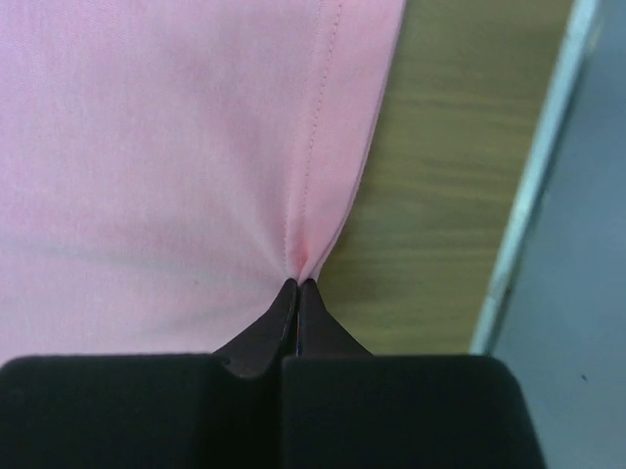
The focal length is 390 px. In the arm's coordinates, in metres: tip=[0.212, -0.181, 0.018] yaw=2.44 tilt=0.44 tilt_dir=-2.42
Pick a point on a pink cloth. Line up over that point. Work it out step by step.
Pink cloth: at (186, 139)
Where the gripper would land: (301, 282)
Error right in the picture ≈ -0.035 m
Error up in the picture ≈ 0.057 m
Picture right, in the arm's axes = (cos(yaw), sin(yaw)) = (cos(2.44), sin(2.44)) = (-0.764, 0.645)
Picture up, in the arm's axes = (-sin(yaw), cos(yaw)) = (-0.645, -0.764)
Move = error right × picture right + error up × picture up = -0.035 × (-0.764, 0.645) + 0.057 × (-0.645, -0.764) = (-0.010, -0.066) m
New position = tip + move = (0.212, -0.181) + (-0.010, -0.066) = (0.202, -0.247) m
Distance to move = √((-0.010)² + (-0.066)²) = 0.067 m
Lined up to begin with (within 0.02 m)? 0.067 ≥ 0.02, so no
